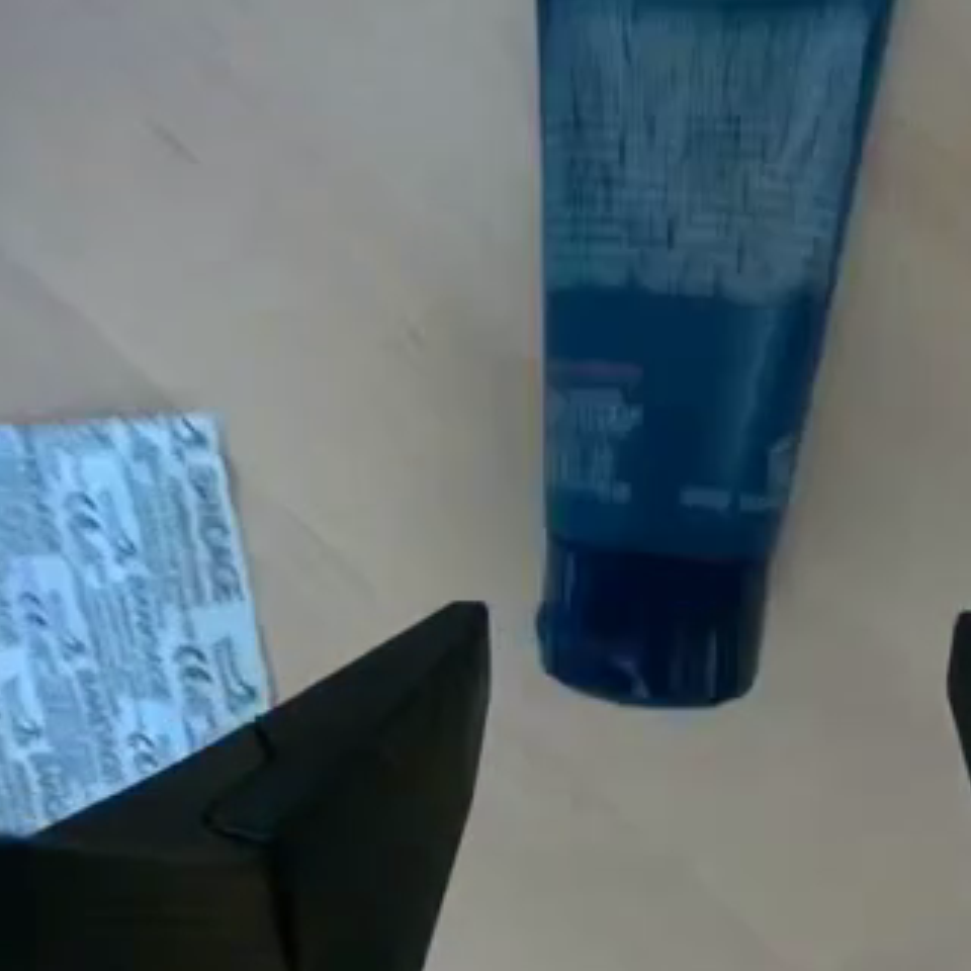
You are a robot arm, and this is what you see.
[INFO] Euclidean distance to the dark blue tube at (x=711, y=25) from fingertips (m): 0.071
